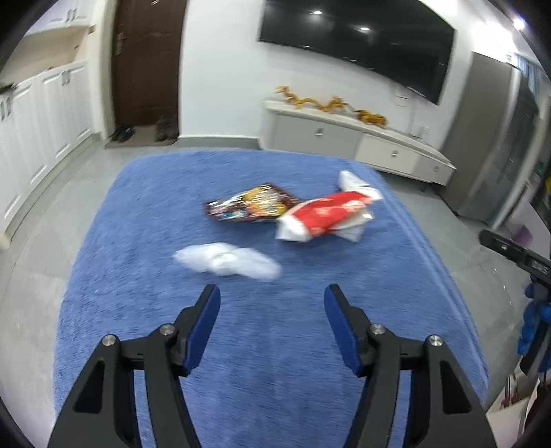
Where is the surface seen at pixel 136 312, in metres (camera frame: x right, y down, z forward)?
(-0.143, 0.083, 0.178)

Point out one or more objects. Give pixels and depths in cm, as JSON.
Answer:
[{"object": "blue-covered table", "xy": [276, 345], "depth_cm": 18.4}, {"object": "red-and-white wrapper", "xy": [327, 215], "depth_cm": 24.4}, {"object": "crumpled white tissue", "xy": [226, 259], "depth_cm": 20.9}, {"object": "dark snack wrapper", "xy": [253, 206], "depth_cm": 30.2}]

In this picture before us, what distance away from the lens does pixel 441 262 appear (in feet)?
0.988

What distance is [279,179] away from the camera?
382 millimetres

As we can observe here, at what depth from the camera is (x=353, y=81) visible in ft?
3.807

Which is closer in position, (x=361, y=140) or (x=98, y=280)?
(x=98, y=280)

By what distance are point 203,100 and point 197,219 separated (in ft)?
4.415

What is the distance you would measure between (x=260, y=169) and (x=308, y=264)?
0.224 meters

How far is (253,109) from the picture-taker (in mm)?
1299

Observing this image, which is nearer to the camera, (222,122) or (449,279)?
(449,279)

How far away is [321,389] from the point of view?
0.513 feet

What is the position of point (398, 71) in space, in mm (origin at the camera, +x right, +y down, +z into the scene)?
(934, -1203, 1014)

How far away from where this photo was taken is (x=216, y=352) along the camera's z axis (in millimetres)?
170

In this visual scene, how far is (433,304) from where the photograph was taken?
0.235 metres

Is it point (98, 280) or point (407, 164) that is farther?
point (407, 164)

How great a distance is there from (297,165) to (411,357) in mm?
415

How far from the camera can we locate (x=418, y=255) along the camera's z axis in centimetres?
30.0

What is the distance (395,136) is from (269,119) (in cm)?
95.4
